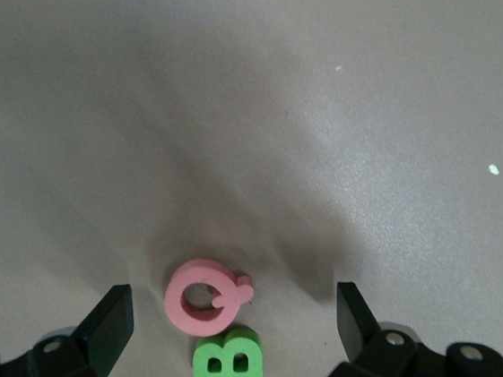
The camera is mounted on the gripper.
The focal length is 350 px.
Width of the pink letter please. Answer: 3.2 cm
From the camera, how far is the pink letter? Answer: 14.7 cm
